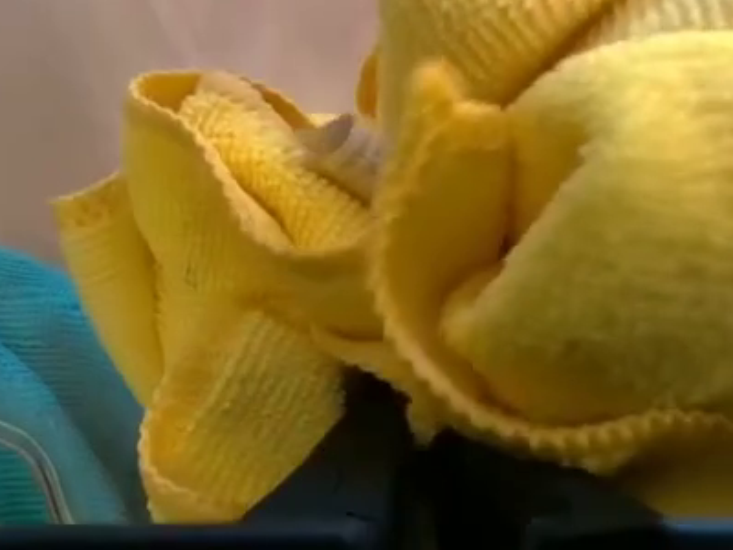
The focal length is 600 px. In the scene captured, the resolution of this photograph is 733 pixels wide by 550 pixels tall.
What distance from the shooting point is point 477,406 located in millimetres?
74

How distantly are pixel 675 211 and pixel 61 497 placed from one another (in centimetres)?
12.4

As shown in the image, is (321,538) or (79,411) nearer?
(321,538)

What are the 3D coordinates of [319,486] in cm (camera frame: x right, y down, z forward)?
(-0.5, 2.3, 6.4)

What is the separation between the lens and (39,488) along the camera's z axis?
120mm

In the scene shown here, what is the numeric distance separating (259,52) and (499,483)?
14.1 centimetres

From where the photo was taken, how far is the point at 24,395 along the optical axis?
12.8 centimetres

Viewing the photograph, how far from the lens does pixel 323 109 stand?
0.543ft

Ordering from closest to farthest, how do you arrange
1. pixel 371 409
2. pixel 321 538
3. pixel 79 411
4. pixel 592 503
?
pixel 321 538 < pixel 592 503 < pixel 371 409 < pixel 79 411

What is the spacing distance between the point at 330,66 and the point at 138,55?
2.15 inches

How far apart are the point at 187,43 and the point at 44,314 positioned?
0.084 meters

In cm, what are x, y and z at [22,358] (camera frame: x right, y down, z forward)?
(-8.0, 1.9, 13.5)

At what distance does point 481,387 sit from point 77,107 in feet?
0.477

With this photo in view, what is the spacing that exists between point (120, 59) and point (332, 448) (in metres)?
0.142

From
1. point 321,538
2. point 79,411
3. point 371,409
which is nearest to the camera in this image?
point 321,538

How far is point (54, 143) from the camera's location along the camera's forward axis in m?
0.166

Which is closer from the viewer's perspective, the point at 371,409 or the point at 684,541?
the point at 684,541

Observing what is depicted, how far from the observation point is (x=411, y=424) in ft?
0.271

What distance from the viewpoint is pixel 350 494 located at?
2.45 inches

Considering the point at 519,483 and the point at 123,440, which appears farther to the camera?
the point at 123,440

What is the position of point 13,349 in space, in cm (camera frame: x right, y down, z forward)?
(-8.2, 1.7, 13.5)

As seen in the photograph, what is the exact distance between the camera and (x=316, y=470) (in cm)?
6.7

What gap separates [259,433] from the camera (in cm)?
9.0
